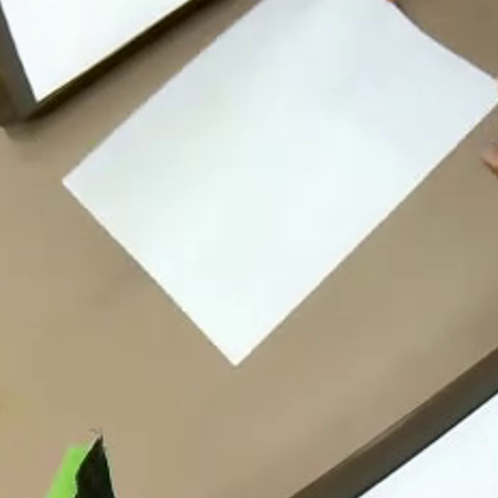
The estimated width of the paper at pixel (x=256, y=170) is 297 mm.
The distance from the camera to the paper at pixel (x=256, y=170) is 608 mm.
